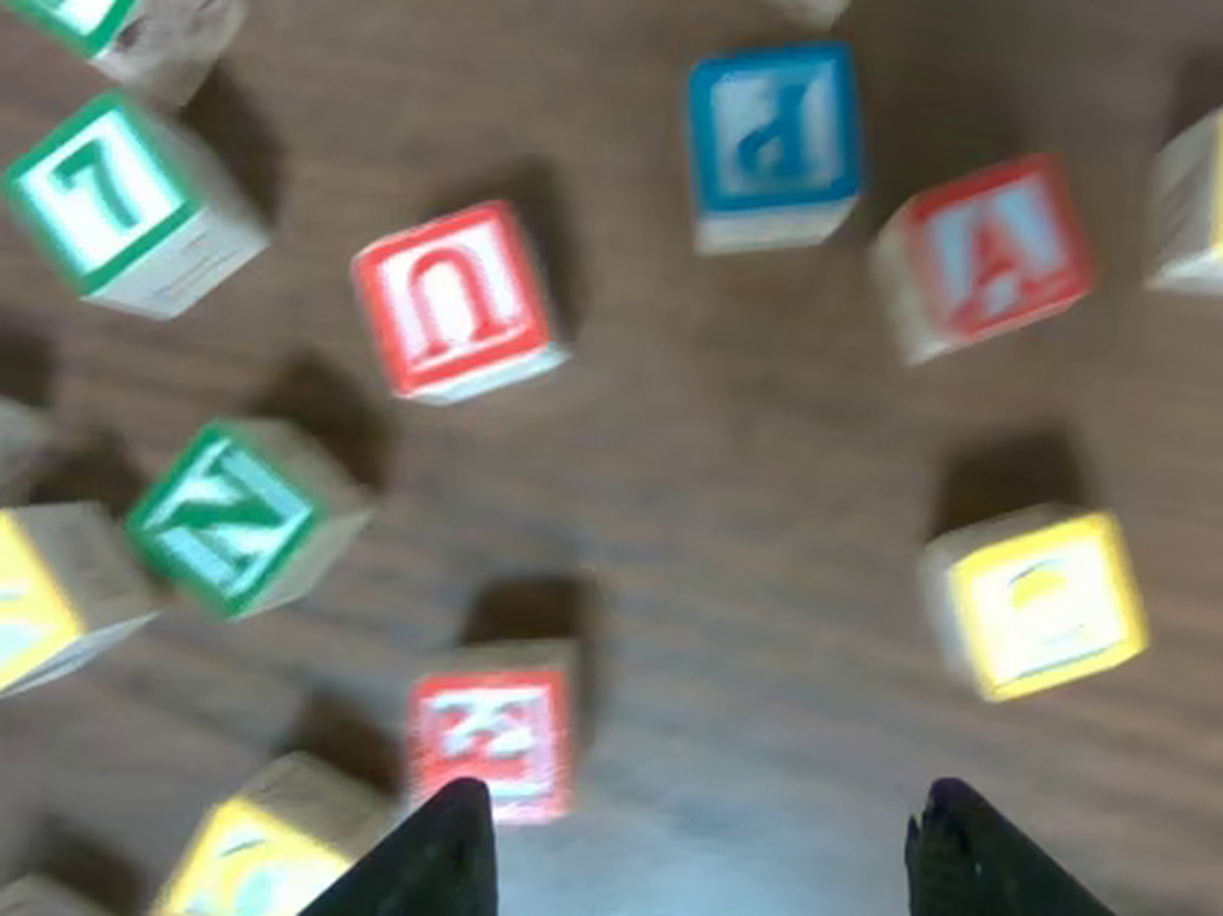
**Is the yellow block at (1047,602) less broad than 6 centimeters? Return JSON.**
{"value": true}

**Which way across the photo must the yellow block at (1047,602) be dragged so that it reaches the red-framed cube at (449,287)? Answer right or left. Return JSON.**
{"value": "left"}

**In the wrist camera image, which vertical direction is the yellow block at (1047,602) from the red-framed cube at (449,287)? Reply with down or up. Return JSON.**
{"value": "down"}

